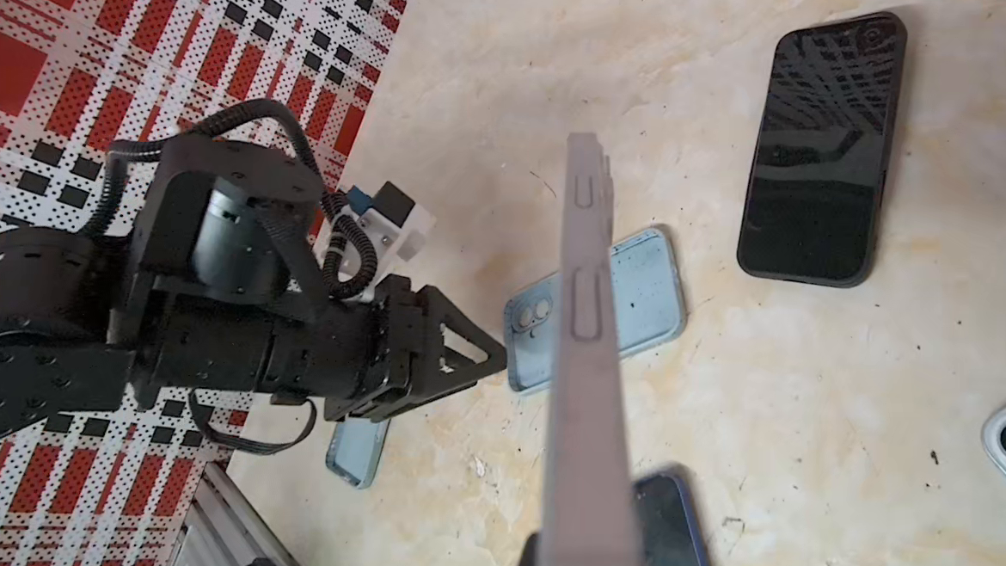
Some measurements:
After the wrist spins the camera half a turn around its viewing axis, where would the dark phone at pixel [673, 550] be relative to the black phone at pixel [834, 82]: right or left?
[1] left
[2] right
[2] right
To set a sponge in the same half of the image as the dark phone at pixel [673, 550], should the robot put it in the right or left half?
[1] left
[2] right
[2] right
